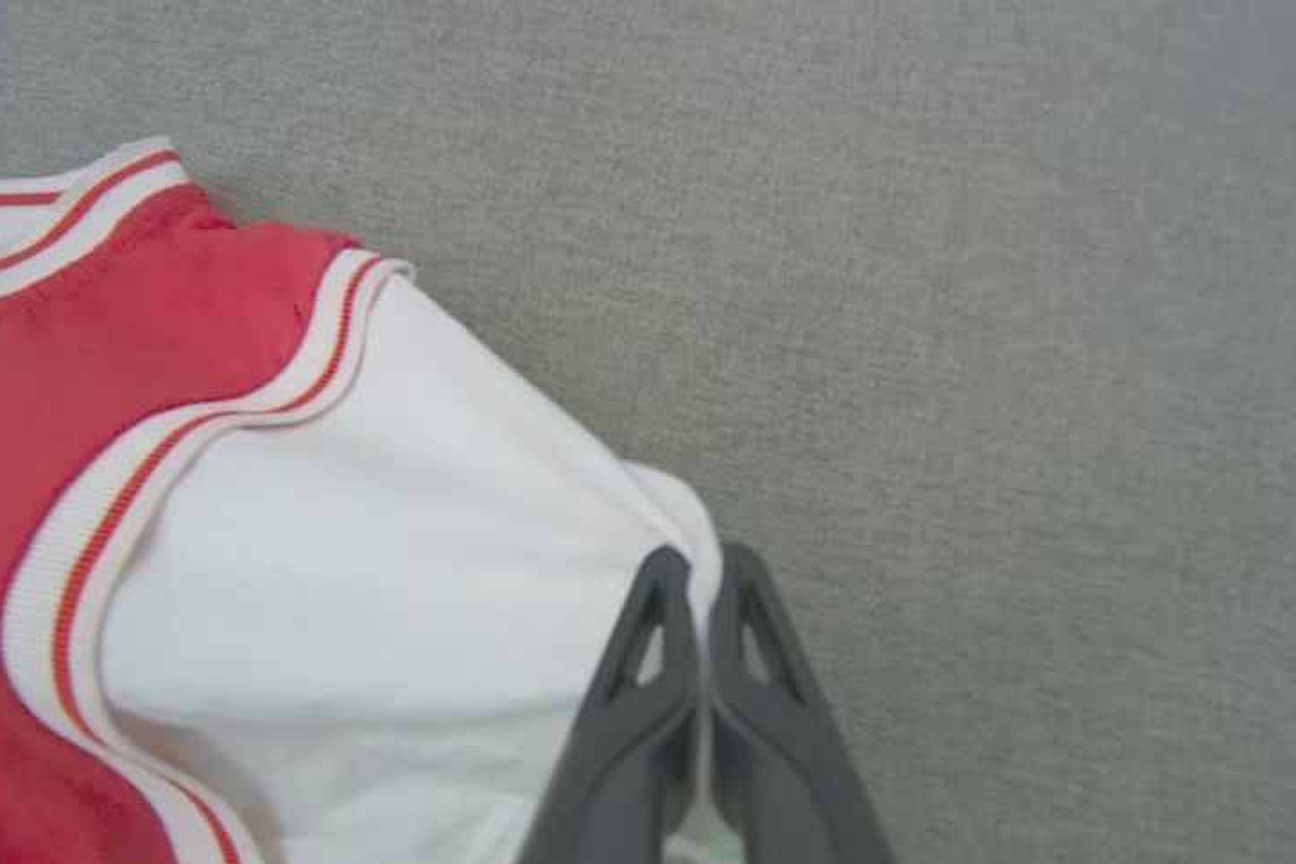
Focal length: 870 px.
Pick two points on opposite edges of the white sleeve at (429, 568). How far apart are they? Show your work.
True span ~ 9.2 cm
Opposite edges: (244, 820), (552, 404)
Span in the image = sqrt((552 - 244)**2 + (820 - 404)**2) = 518 px
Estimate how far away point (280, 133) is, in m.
0.23
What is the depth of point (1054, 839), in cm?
17.8
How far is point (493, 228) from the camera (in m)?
0.22
